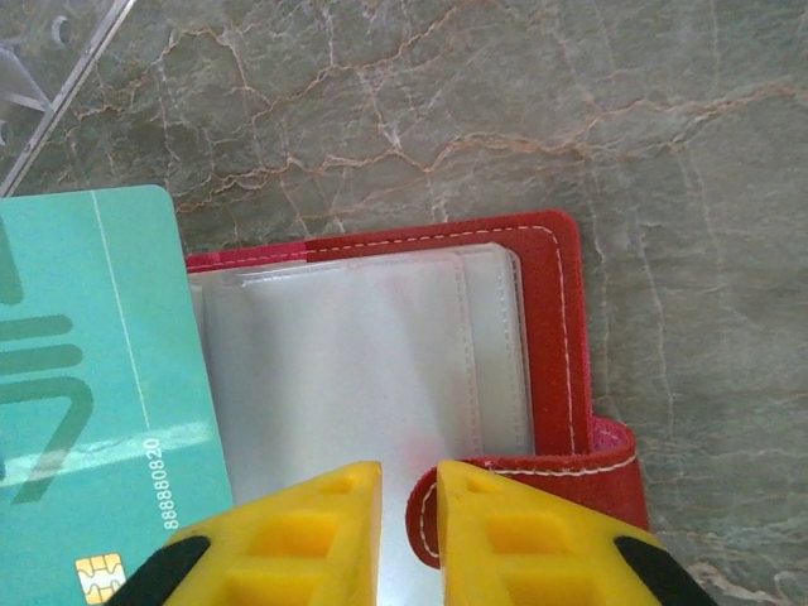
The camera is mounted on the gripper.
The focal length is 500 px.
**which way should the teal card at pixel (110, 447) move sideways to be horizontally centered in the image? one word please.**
right

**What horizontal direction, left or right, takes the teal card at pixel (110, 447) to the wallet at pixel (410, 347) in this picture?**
right

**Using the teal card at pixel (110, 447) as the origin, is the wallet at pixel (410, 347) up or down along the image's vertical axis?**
up

